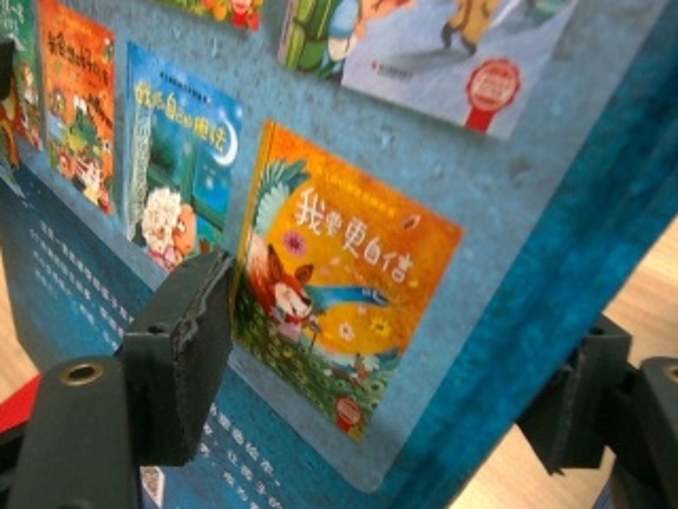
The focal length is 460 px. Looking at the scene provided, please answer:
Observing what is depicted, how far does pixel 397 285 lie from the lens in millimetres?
71

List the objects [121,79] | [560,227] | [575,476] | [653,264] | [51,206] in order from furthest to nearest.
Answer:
1. [653,264]
2. [575,476]
3. [51,206]
4. [121,79]
5. [560,227]

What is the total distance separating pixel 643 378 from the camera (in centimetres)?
6.6

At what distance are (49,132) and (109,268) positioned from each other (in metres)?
0.05

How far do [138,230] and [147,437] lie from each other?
77mm

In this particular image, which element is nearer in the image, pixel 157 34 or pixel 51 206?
pixel 157 34

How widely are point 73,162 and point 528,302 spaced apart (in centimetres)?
14.5

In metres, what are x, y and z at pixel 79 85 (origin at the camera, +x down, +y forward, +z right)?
(-0.050, 0.131, -0.077)

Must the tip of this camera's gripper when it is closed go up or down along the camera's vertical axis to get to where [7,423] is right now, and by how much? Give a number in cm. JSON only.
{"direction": "down", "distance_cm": 7.9}

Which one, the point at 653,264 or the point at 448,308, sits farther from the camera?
the point at 653,264

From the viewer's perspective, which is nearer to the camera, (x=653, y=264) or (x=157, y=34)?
(x=157, y=34)

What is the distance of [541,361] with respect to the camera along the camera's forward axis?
6.5 centimetres

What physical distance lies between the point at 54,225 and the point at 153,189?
0.07 m

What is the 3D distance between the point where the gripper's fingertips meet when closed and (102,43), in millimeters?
93

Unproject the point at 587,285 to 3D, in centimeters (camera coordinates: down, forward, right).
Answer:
(0.4, 6.3, 3.3)

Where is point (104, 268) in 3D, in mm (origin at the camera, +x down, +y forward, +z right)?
(5, 151, -80)

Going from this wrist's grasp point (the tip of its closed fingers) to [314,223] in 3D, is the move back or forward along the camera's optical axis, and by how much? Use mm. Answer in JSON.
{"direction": "back", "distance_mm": 22}

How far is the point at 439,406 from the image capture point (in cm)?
7.6

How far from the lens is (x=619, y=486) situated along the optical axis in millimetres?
70

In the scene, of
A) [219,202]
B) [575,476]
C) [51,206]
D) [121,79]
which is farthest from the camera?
[575,476]

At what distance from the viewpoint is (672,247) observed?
32.4 centimetres

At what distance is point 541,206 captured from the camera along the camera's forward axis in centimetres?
6.4

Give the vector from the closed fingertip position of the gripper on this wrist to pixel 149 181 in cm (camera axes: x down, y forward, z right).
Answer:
(-2.8, 1.0, -5.4)

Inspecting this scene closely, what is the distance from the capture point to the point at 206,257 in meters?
0.09

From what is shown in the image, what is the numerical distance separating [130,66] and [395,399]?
0.338 ft

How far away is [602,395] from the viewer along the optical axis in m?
0.07

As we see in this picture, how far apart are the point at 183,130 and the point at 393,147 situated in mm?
52
